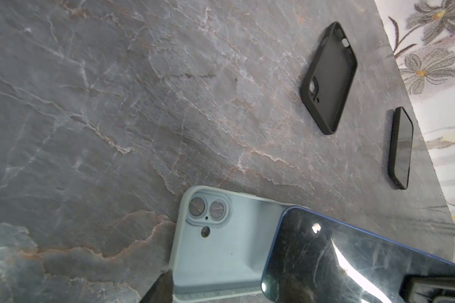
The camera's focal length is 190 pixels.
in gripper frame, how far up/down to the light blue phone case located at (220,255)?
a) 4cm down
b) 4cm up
a)
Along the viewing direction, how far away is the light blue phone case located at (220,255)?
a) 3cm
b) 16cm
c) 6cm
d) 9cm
b)
